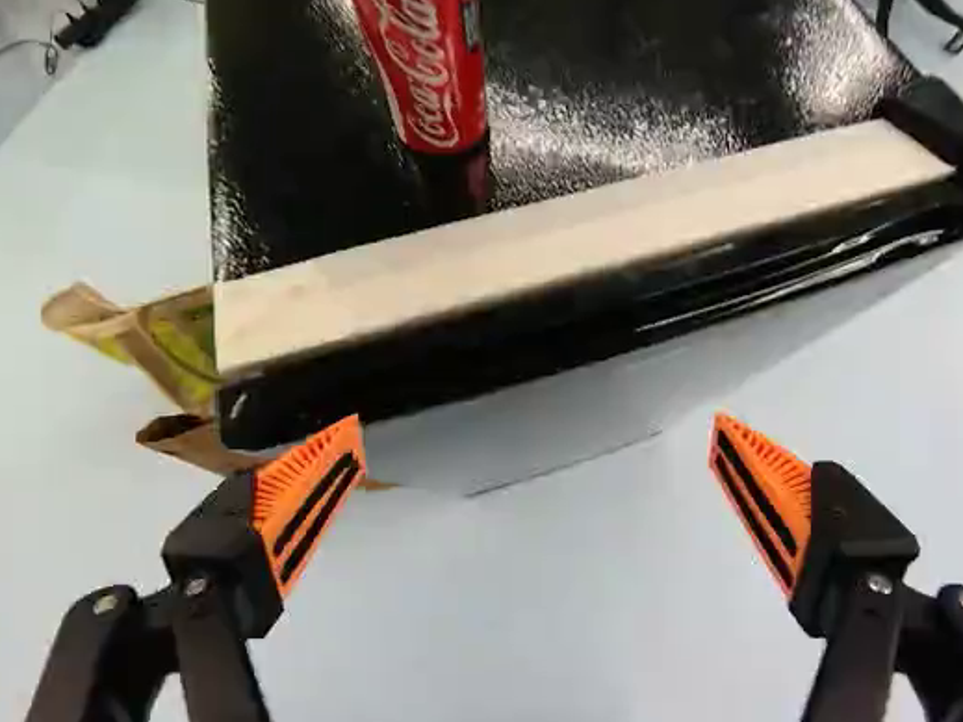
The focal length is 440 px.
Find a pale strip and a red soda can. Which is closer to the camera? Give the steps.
Pale strip: at (589, 245), depth: about 24.5 cm
Red soda can: at (420, 32), depth: about 20.2 cm
Comparison: 20.2 < 24.5
Answer: red soda can
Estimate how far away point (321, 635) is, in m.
0.845
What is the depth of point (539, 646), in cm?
84.2
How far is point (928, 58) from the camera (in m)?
1.490
